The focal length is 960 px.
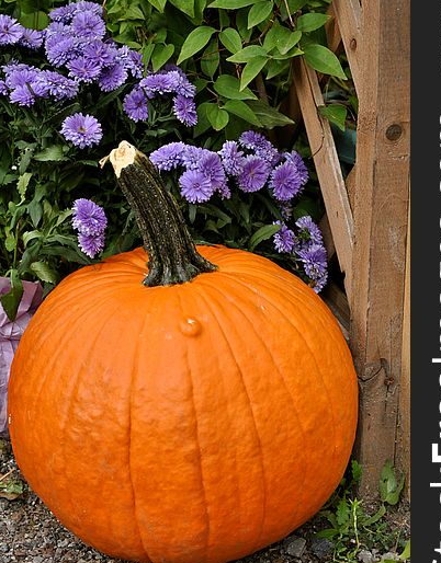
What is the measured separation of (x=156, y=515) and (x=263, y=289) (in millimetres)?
543

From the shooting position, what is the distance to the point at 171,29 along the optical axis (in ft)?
8.20

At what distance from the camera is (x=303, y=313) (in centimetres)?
215

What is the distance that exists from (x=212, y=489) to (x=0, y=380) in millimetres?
871

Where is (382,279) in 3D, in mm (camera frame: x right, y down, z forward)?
(384, -4, 2270)

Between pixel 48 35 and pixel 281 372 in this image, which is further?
pixel 48 35

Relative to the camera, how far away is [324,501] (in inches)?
87.5

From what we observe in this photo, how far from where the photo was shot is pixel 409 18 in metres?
2.07

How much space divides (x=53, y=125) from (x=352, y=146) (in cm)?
78

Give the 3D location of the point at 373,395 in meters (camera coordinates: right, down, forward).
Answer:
(0.38, 0.28, 2.35)

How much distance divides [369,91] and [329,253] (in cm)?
57

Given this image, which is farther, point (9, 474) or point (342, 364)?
point (9, 474)

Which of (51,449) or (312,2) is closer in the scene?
(51,449)

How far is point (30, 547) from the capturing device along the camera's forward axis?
2.36 meters

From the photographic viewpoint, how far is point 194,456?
1.99 m

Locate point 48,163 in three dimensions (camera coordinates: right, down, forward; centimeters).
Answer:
(-43, -29, 240)

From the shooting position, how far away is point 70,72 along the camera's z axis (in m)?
2.38

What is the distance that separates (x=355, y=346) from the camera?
237 centimetres

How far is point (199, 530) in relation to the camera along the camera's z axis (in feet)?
6.74

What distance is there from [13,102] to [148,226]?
52 centimetres

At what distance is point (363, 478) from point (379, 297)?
0.48m
